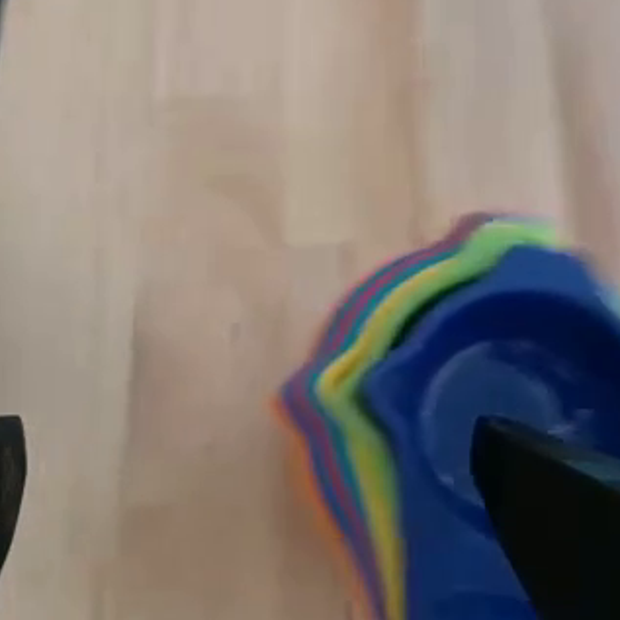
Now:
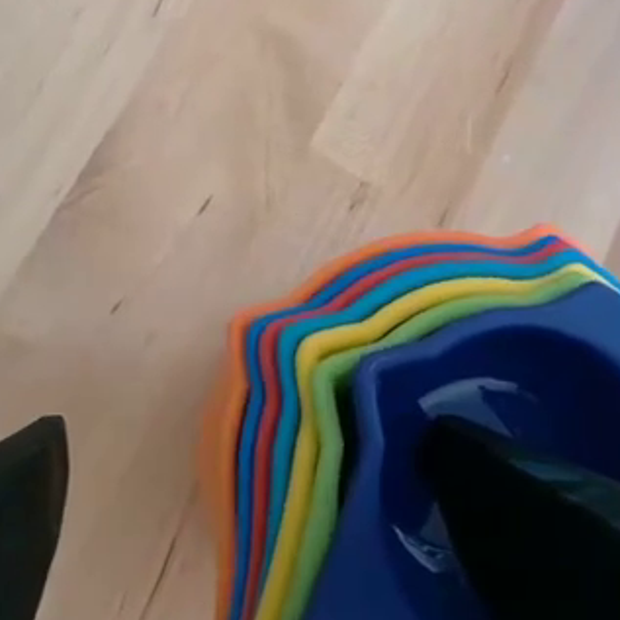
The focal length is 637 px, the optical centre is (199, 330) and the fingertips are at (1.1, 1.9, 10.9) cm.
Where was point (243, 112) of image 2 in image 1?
[228, 248]
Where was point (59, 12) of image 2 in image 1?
[60, 257]
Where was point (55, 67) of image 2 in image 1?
[77, 298]
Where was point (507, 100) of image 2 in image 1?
[417, 122]
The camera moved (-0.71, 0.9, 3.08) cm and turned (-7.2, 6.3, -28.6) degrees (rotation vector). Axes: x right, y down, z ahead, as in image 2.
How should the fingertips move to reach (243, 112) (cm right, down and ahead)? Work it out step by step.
Same point in image 1: (228, 248)
Lens distortion: small
Without the rotation = (228, 248) rotated by (7.2, -6.3, 28.6) degrees = (217, 176)
Shift in y = 176 - 112 = 64 px
Pixels from centre = 176 - 330 = -154 px
Depth = (focal length * move down - pixels from centre * move ahead) / shift = (637 * 0.9 - (-154) * 3.08) / 64 = (573.3 - (-474.32)) / 64 = 1047.62 / 64 = 16.4 cm
Right of the camera = (x - centre x) * depth / focal length = (243 - 199) * 16.4 / 637 = 1.1 cm
Down from the camera = (y - centre y) * depth / focal length = (112 - 330) * 16.4 / 637 = -5.6 cm
Offset = (right, down, depth) - fingertips = (1.1, -5.6, 16.4) - (1.1, 1.9, 10.9) = (0.0, -7.5, 5.5) cm
Is that point where the fingertips would close? no
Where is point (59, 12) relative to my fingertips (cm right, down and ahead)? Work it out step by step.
Same point in image 1: (60, 257)
Lens distortion: small
Without the rotation = (60, 257) rotated by (7.2, -6.3, 28.6) degrees = (58, 95)
Shift in y = 95 - 12 = 83 px
Pixels from centre = 95 - 330 = -235 px
Depth = (focal length * move down - pixels from centre * move ahead) / shift = (637 * 0.9 - (-235) * 3.08) / 83 = (573.3 - (-723.8)) / 83 = 1297.1 / 83 = 15.6 cm
Right of the camera = (x - centre x) * depth / focal length = (59 - 199) * 15.6 / 637 = -3.4 cm
Down from the camera = (y - centre y) * depth / focal length = (12 - 330) * 15.6 / 637 = -7.8 cm
Offset = (right, down, depth) - fingertips = (-3.4, -7.8, 15.6) - (1.1, 1.9, 10.9) = (-4.5, -9.7, 4.7) cm
Is that point where the fingertips would close? no
